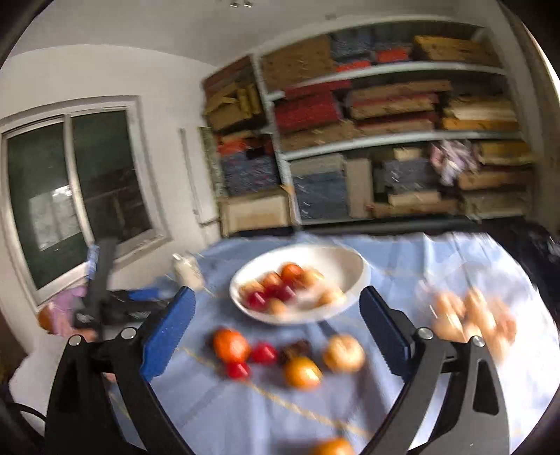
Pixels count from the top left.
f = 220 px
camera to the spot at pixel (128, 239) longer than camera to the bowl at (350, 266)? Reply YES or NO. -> YES
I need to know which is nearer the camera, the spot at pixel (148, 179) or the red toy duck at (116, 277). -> Not in the image
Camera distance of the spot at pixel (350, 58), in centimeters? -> 99.6
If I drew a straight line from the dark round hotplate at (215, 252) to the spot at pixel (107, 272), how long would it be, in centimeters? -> Not in frame
